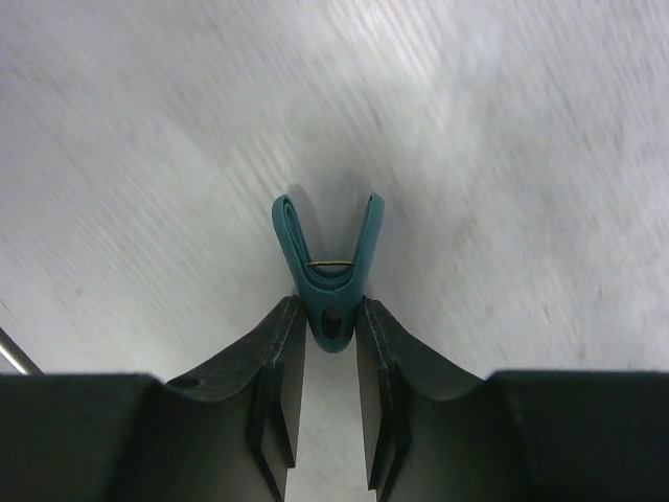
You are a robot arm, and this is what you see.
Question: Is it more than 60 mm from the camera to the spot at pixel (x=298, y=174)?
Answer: yes

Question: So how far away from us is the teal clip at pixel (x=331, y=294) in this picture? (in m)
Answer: approximately 0.133 m

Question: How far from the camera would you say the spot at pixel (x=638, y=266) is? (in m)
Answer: approximately 0.139 m

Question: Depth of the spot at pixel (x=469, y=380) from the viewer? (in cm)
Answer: approximately 7.5 cm

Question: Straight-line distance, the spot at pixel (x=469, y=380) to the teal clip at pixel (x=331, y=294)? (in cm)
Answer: approximately 6.4 cm

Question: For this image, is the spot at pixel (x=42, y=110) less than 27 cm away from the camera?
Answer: yes

